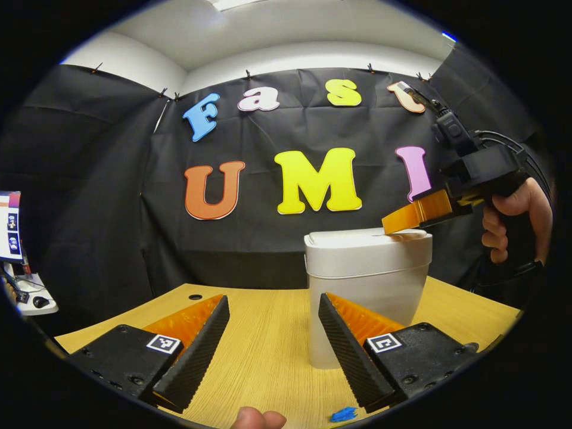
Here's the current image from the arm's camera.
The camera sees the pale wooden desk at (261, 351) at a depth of 30 centimeters.
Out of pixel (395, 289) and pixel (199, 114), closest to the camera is pixel (395, 289).
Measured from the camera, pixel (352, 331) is 9 centimeters away.
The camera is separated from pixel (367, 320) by 10 centimeters.
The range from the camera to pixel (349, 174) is 72 centimeters.
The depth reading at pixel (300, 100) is 77 centimeters.
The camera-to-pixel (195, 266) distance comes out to 73 centimeters.
